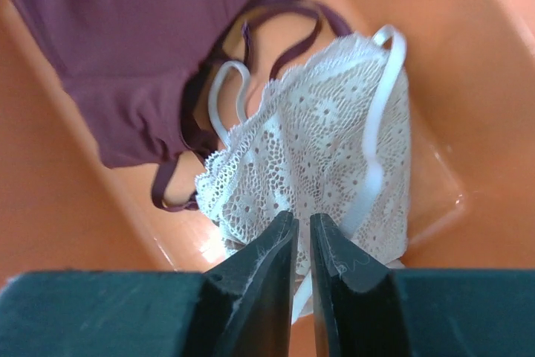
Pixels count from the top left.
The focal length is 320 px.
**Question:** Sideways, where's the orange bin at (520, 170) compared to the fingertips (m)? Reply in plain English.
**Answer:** The horizontal offset in the image from the tool tip to the orange bin at (520, 170) is 0.114 m right.

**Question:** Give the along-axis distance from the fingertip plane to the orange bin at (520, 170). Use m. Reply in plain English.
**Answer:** Looking down the gripper's axis, the fingertips are behind the orange bin at (520, 170) by 0.028 m.

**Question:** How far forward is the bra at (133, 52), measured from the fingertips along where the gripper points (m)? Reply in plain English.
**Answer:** Measured along the approach axis, the fingertips are short of the bra at (133, 52) by 0.096 m.

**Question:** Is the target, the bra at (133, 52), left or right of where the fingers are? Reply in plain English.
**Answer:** To line up with the bra at (133, 52), the gripper must shift left.

